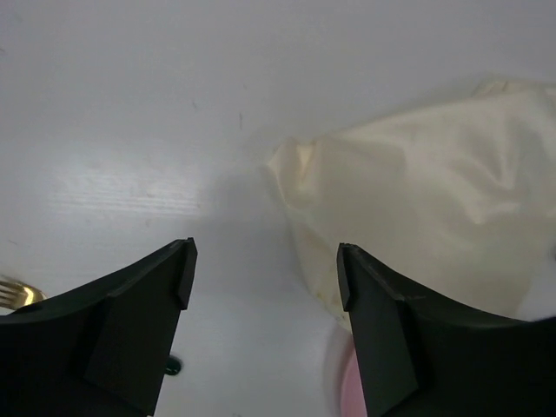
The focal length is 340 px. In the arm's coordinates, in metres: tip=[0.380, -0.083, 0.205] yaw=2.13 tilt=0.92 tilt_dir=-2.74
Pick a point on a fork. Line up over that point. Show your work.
Fork: at (18, 294)
Spot straight below the gripper: (235, 233)
Gap right in the picture ~ -0.191 m
Gap up in the picture ~ -0.054 m
Picture right, in the arm's axes = (cos(yaw), sin(yaw)) = (cos(2.13), sin(2.13)) = (-0.531, 0.848)
Picture up, in the arm's axes = (-sin(yaw), cos(yaw)) = (-0.848, -0.531)
Move = gap right * picture right + gap up * picture up = -0.191 * (-0.531, 0.848) + (-0.054) * (-0.848, -0.531) = (0.147, -0.133) m
Target = tip + move = (0.380, -0.083) + (0.147, -0.133) = (0.527, -0.216) m
Length of the move = sqrt(0.147**2 + (-0.133)**2) = 0.198 m
Lined up before the move (within 0.02 m)? 0.198 >= 0.02, so no
